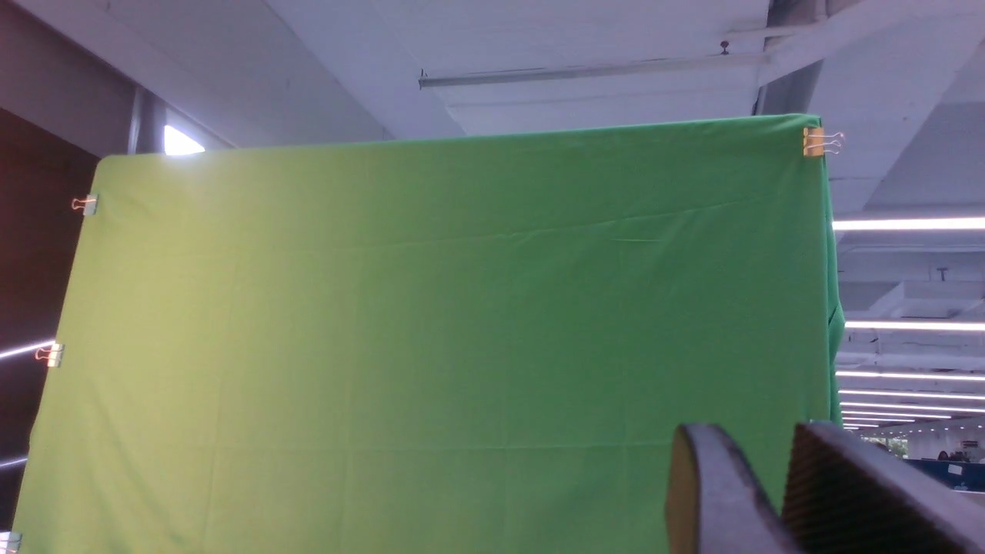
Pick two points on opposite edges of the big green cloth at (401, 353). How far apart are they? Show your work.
Actual size ~ 106.2 cm
Edge pixels: (47, 375), (843, 327)
Size in pixels = sqrt((843 - 47)**2 + (375 - 327)**2) = 797 px
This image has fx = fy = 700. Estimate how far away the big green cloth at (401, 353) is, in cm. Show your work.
Depth = focal length * actual size / size in pixels = 700 * 106.2 / 797 = 93.3 cm
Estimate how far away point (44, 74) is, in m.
2.52
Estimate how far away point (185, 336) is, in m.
0.96
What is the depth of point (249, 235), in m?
0.97
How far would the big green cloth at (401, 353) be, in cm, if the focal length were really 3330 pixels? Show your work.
Depth = focal length * actual size / size in pixels = 3330 * 106.2 / 797 = 443.7 cm
